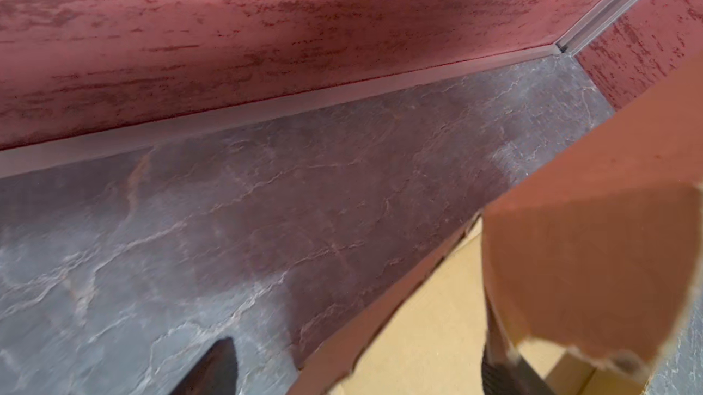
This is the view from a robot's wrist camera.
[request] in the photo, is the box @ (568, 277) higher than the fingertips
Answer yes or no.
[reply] Yes.
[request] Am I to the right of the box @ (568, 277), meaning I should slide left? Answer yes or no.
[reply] No.
